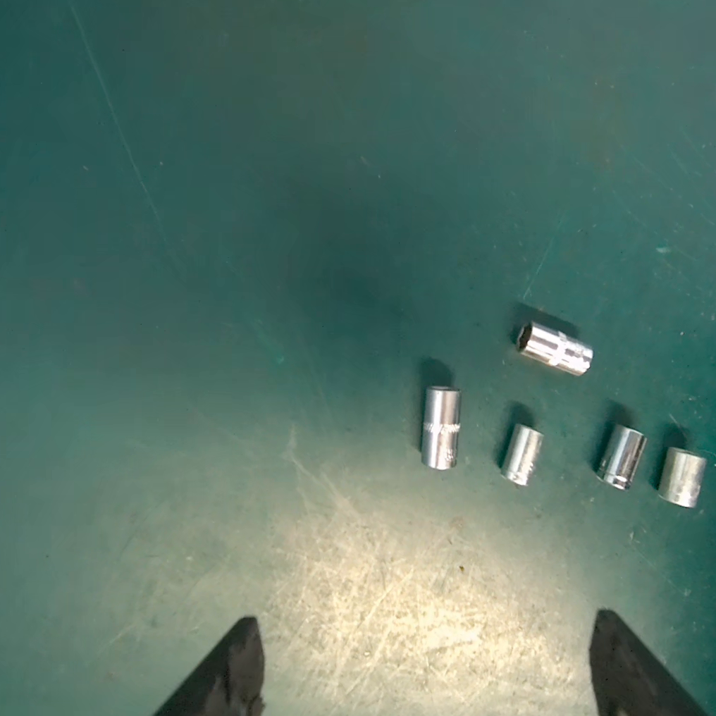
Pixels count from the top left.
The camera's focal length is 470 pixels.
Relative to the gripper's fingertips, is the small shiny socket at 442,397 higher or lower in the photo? higher
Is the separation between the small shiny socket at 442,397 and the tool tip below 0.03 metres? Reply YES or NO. NO
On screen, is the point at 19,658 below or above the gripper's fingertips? below
